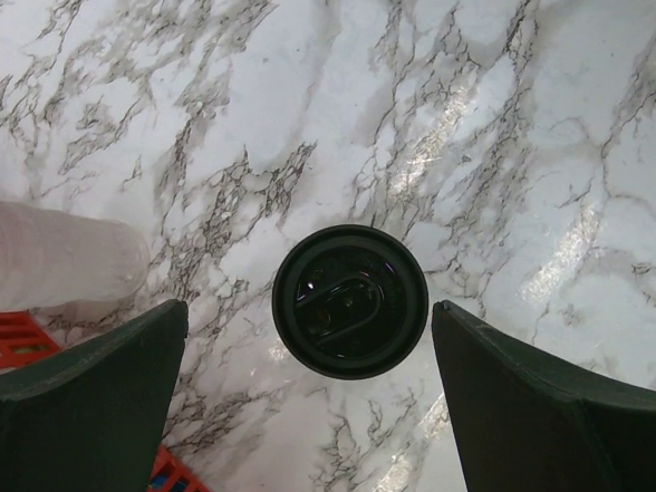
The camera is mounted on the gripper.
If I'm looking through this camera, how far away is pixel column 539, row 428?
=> about 7.4 centimeters
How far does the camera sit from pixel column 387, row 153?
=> about 34.5 centimeters
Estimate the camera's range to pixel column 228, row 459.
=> about 34.4 centimeters
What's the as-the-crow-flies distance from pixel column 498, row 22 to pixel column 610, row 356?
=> about 26.8 centimeters
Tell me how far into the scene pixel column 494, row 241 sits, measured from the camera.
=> about 33.3 centimeters
